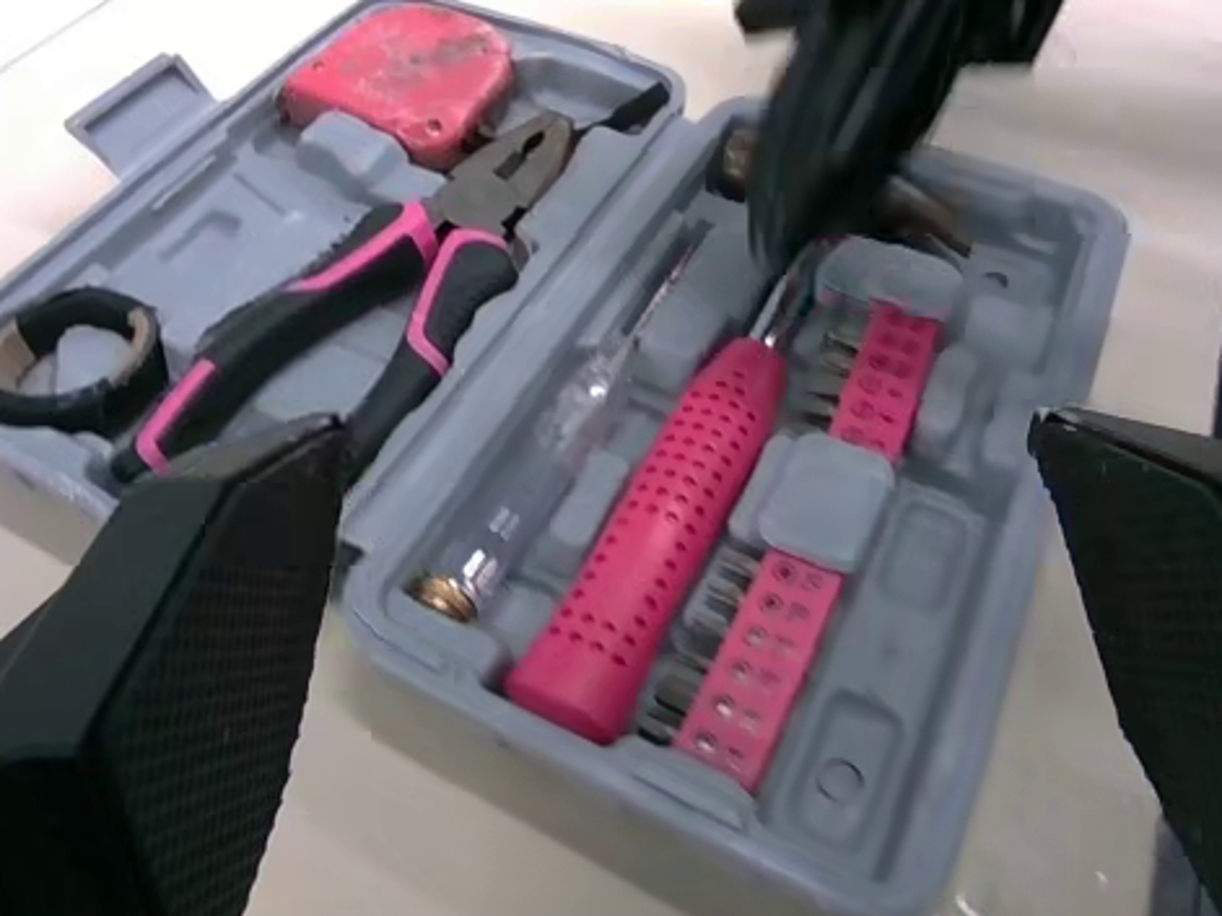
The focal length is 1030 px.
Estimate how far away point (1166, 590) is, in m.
0.080
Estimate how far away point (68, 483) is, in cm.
21.2
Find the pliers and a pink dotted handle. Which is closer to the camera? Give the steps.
Pliers: pixel (444, 242), depth ≈ 26.2 cm
Pink dotted handle: pixel (582, 670), depth ≈ 19.0 cm
Comparison: 19.0 < 26.2
Closer to the camera: pink dotted handle
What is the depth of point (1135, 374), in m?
0.256
